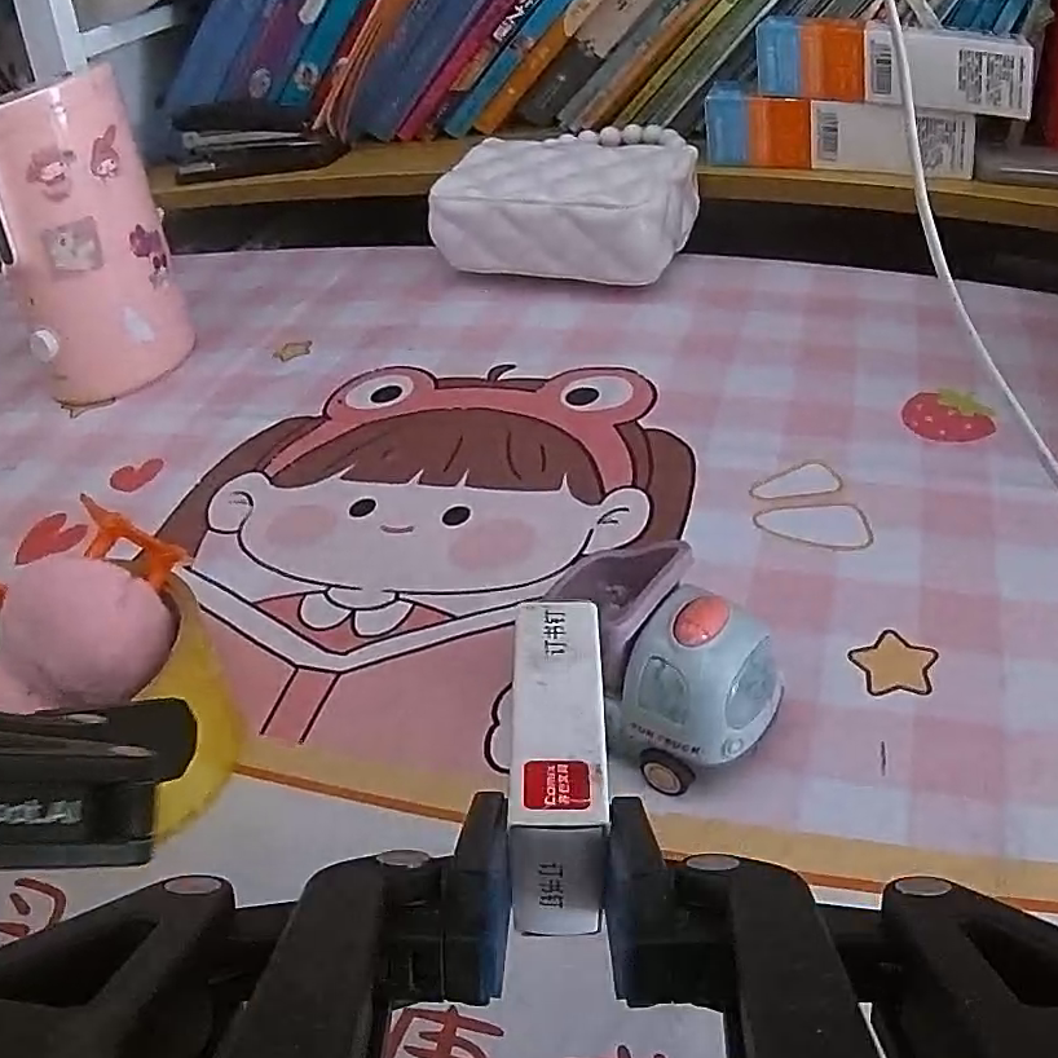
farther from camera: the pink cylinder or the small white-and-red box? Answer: pink cylinder
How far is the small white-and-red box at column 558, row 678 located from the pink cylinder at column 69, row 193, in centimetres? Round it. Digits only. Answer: 37
